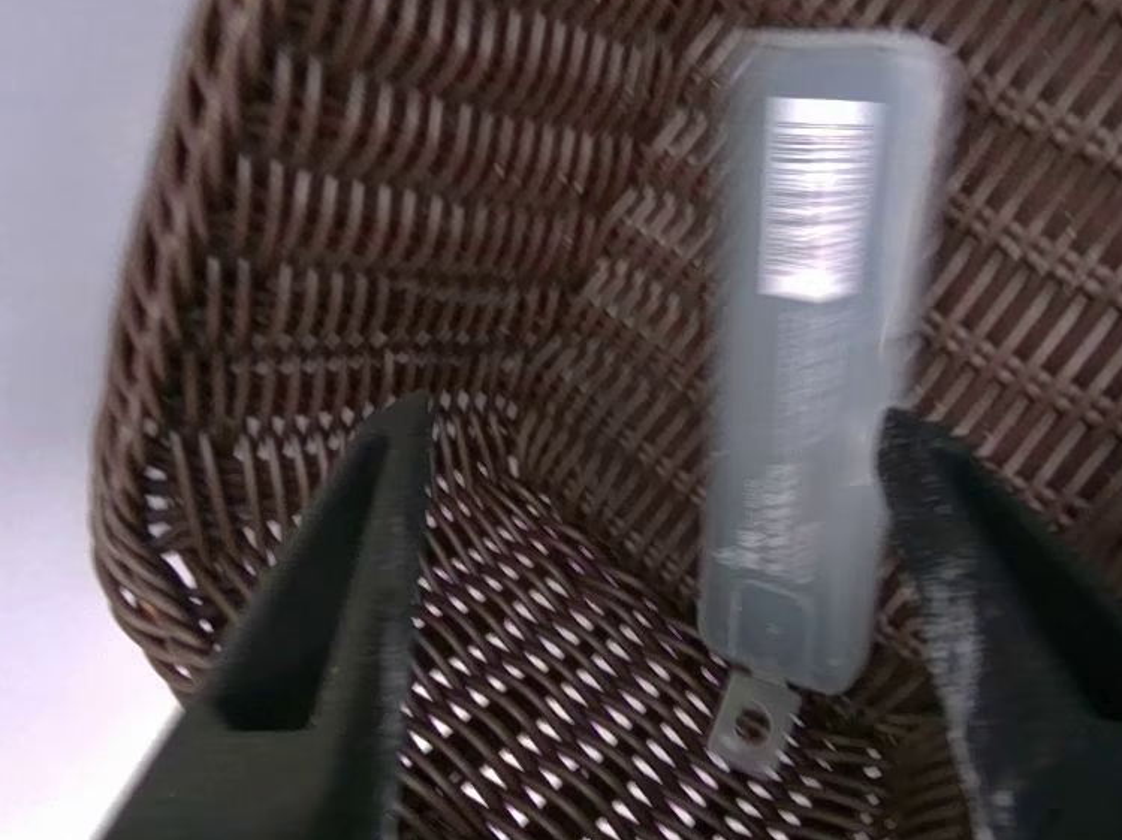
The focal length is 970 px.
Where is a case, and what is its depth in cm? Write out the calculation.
Position in the image: (817, 359)
Endpoints: (767, 774), (847, 34)
Span in pixels = √((847 − 767)² + (774 − 34)²) = 744 px
Real span ≈ 14.8 cm
Distance = focal length × real span ÷ span in pixels = 970 × 14.8 ÷ 744 = 19.3 cm
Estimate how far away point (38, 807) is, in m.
0.280
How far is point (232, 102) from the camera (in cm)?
15.7
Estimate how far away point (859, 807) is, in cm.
19.7
